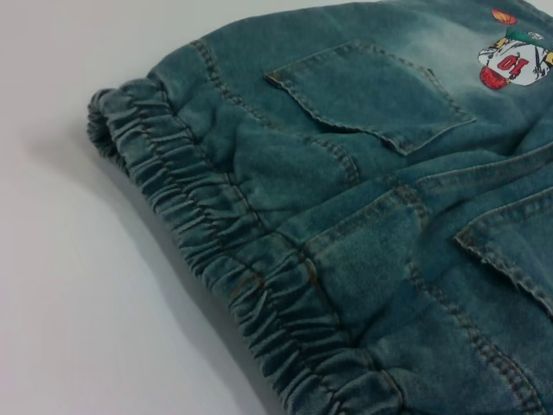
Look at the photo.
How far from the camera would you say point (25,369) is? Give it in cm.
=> Roughly 21.0 cm.
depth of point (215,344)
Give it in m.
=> It's 0.235 m away.
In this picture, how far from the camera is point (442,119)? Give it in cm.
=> 37.3 cm.
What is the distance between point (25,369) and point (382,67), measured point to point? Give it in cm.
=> The distance is about 31.5 cm.
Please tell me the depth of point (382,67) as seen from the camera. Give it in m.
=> 0.401 m, roughly.
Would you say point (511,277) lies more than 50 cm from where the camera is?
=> Nope.
